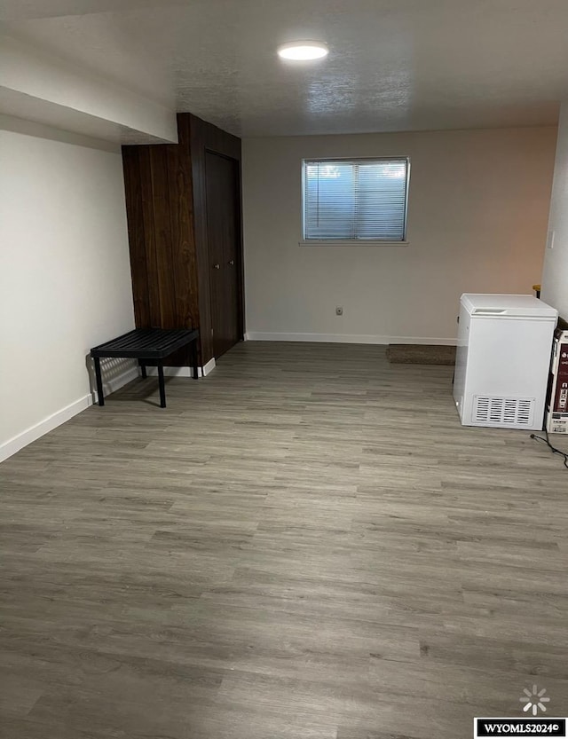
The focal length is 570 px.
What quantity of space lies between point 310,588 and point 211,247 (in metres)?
3.81

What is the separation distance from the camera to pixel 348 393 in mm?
4660

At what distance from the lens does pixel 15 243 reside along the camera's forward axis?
3451mm

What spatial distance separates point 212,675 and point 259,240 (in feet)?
16.9

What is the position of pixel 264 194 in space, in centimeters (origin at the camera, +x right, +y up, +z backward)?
(-21, 192, -623)

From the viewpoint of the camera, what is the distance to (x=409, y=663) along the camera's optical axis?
6.07ft

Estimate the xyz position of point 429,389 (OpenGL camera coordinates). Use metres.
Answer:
(1.21, -0.16, -4.75)

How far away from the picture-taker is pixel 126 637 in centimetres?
197

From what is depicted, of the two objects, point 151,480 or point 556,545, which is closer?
point 556,545

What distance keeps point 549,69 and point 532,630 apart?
3019mm

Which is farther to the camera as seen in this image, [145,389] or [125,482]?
[145,389]

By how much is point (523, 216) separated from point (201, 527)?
4738 mm

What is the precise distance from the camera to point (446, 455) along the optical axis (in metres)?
3.44

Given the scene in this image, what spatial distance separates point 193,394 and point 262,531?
219 cm

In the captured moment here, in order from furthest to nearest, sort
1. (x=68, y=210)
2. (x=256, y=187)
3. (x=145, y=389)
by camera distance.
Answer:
(x=256, y=187), (x=145, y=389), (x=68, y=210)

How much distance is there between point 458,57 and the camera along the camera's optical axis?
9.78ft

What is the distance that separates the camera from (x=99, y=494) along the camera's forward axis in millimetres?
2984

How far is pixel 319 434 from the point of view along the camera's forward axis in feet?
12.4

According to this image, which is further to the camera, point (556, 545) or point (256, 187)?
point (256, 187)

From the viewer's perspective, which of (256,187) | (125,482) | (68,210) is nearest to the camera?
(125,482)

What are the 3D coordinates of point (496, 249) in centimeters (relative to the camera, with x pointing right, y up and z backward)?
(219, 124, -586)

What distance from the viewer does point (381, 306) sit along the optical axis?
6266mm

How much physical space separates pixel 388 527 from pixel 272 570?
632mm
